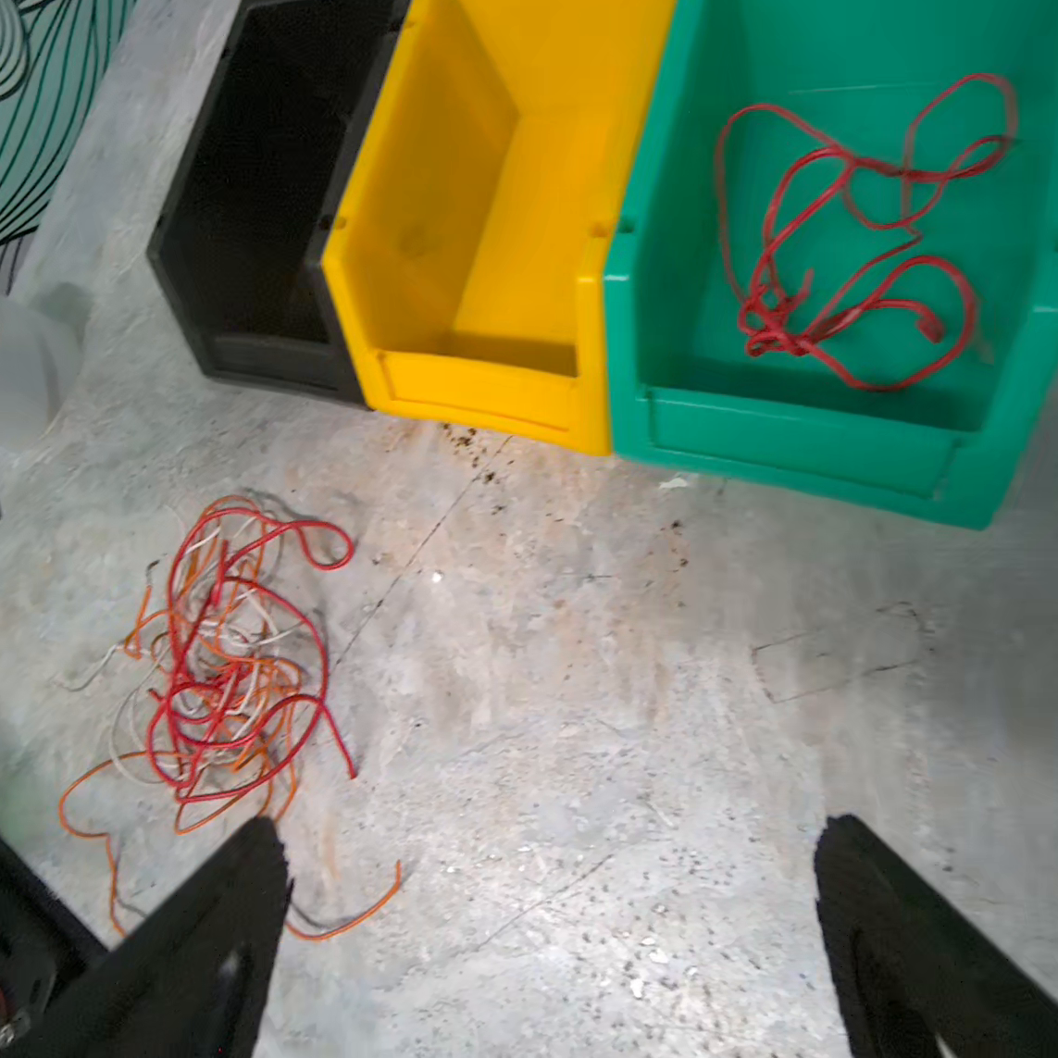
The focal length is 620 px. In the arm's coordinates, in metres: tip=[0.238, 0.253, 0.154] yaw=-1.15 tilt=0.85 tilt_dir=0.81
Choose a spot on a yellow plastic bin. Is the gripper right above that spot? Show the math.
Yellow plastic bin: pixel (486, 188)
Spot straight below the gripper: (703, 764)
Gap right in the picture ≈ -0.084 m
Gap up in the picture ≈ 0.253 m
Picture right, in the arm's axes = (cos(yaw), sin(yaw)) = (cos(-1.15), sin(-1.15)) = (0.408, -0.913)
Picture up, in the arm's axes = (-sin(yaw), cos(yaw)) = (0.913, 0.408)
Move = gap right · picture right + gap up · picture up = -0.084 · (0.408, -0.913) + 0.253 · (0.913, 0.408) = (0.197, 0.180) m
New position = tip + move = (0.238, 0.253) + (0.197, 0.180) = (0.435, 0.433) m
Length of the move = √(0.197² + 0.180²) = 0.267 m
Lined up (within 0.02 m)? 0.267 ≥ 0.02, so no
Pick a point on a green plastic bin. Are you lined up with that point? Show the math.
Green plastic bin: pixel (831, 33)
Spot straight below the gripper: (703, 764)
Gap right in the picture ≈ 0.075 m
Gap up in the picture ≈ 0.245 m
Picture right, in the arm's axes = (cos(yaw), sin(yaw)) = (cos(-1.15), sin(-1.15)) = (0.408, -0.913)
Picture up, in the arm's axes = (-sin(yaw), cos(yaw)) = (0.913, 0.408)
Move = gap right · picture right + gap up · picture up = 0.075 · (0.408, -0.913) + 0.245 · (0.913, 0.408) = (0.254, 0.031) m
New position = tip + move = (0.238, 0.253) + (0.254, 0.031) = (0.492, 0.284) m
Length of the move = √(0.254² + 0.031²) = 0.256 m
Lined up (within 0.02 m)? 0.256 ≥ 0.02, so no
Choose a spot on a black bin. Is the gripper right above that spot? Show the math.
Black bin: pixel (239, 238)
Spot straight below the gripper: (703, 764)
Gap right in the picture ≈ -0.217 m
Gap up in the picture ≈ 0.244 m
Picture right, in the arm's axes = (cos(yaw), sin(yaw)) = (cos(-1.15), sin(-1.15)) = (0.408, -0.913)
Picture up, in the arm's axes = (-sin(yaw), cos(yaw)) = (0.913, 0.408)
Move = gap right · picture right + gap up · picture up = -0.217 · (0.408, -0.913) + 0.244 · (0.913, 0.408) = (0.134, 0.298) m
New position = tip + move = (0.238, 0.253) + (0.134, 0.298) = (0.372, 0.551) m
Length of the move = √(0.134² + 0.298²) = 0.327 m
Lined up (within 0.02 m)? 0.327 ≥ 0.02, so no
